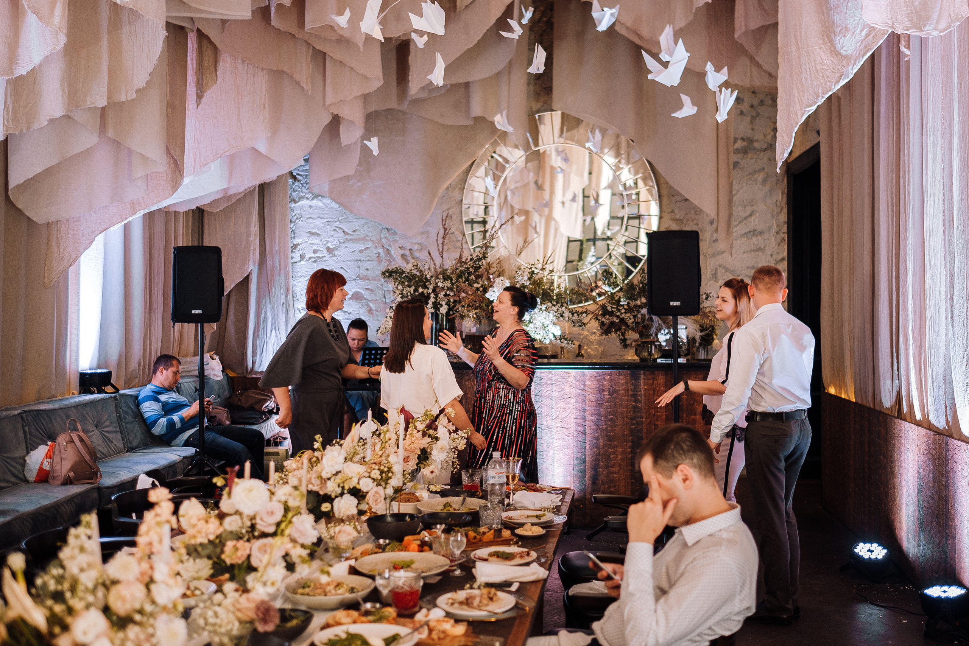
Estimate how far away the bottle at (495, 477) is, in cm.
377.8
